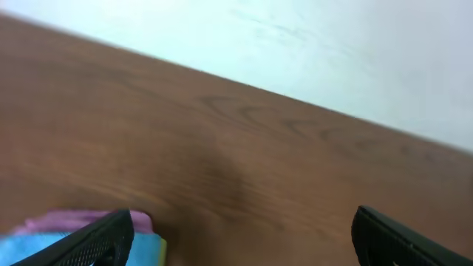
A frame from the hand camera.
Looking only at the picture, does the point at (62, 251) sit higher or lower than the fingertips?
The point at (62, 251) is lower in the picture.
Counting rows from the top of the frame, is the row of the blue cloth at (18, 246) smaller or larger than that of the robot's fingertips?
The row number is larger for the blue cloth at (18, 246).
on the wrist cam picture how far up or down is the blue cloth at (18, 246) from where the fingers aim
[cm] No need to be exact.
Estimate: 10 cm down.
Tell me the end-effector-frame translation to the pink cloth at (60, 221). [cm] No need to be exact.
Go 22 cm left, 15 cm down and 14 cm forward.
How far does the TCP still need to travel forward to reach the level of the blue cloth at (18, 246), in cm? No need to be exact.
Close to 7 cm.
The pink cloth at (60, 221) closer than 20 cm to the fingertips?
no
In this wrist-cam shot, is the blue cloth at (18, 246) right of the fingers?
no
